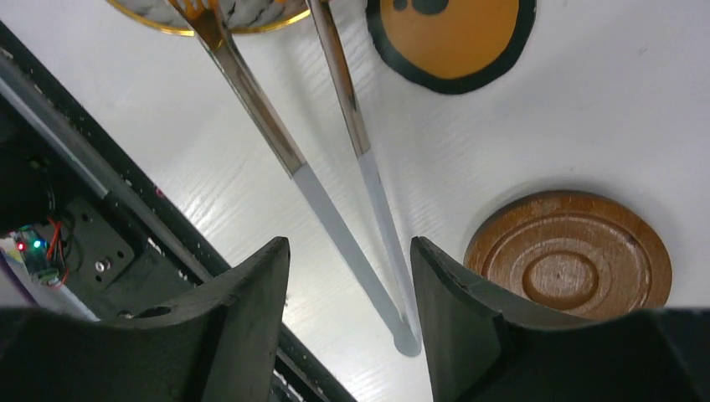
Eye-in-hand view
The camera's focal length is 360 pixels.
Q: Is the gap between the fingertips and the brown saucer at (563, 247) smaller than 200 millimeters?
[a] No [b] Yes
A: b
